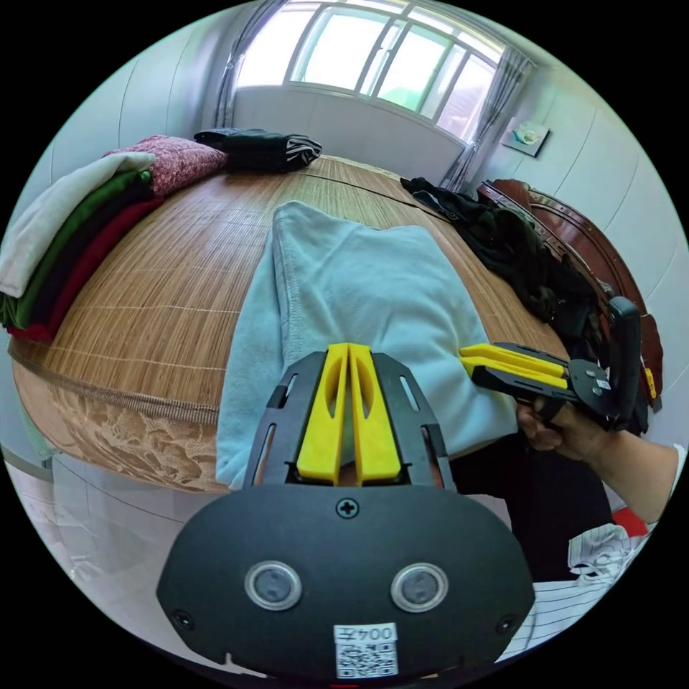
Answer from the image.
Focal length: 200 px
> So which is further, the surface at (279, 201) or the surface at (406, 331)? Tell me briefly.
The surface at (279, 201) is more distant.
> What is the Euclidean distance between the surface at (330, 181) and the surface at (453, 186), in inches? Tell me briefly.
Around 135.4 inches, point to point.
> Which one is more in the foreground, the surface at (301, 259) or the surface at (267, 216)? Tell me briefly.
the surface at (301, 259)
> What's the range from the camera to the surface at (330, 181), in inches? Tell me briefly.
Maybe 34.9 inches.
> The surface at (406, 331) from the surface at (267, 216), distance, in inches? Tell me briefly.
About 22.3 inches.
